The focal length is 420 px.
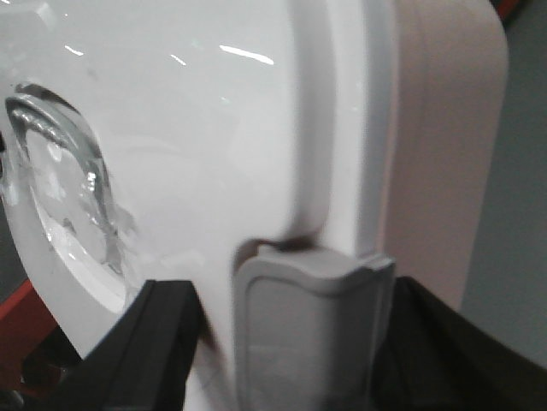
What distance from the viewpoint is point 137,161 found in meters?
0.111

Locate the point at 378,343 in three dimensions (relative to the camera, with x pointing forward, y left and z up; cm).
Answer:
(8.7, -2.2, -3.1)

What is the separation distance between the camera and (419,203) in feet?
0.323

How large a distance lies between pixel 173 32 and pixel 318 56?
0.035 m

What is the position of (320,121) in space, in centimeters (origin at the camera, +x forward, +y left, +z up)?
(8.2, -0.9, 1.3)

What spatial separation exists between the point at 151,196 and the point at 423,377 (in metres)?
0.076

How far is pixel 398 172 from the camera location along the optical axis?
0.294ft

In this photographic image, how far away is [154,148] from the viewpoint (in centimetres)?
11.4

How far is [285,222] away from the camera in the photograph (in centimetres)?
8.8

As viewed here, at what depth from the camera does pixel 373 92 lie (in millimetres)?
80

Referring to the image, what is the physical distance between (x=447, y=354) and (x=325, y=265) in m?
0.028

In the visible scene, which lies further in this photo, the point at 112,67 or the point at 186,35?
the point at 112,67

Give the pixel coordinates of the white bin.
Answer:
[214,128]

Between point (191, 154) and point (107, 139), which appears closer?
point (191, 154)

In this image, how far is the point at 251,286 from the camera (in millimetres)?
89

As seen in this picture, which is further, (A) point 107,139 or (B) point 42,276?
(B) point 42,276

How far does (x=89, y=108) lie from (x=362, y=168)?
8.5 centimetres

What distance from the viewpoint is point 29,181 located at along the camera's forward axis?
240 millimetres
